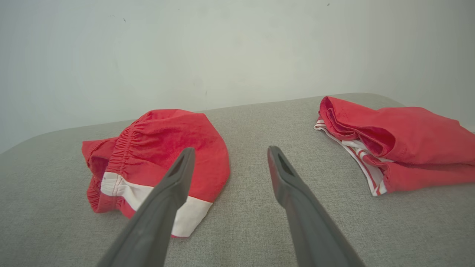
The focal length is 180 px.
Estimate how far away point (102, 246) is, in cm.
19.6
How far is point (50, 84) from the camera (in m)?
0.61
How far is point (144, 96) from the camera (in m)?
0.63
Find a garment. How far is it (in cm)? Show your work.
Position in the image: (131, 158)
Opposite edges: (83, 142), (223, 185)
Size in the image = √((223 − 83)² + (185 − 142)²) = 146 px
Actual size ≈ 17.6 cm
Distance = focal length × actual size ÷ size in the image = 180 × 17.6 ÷ 146 = 21.7 cm
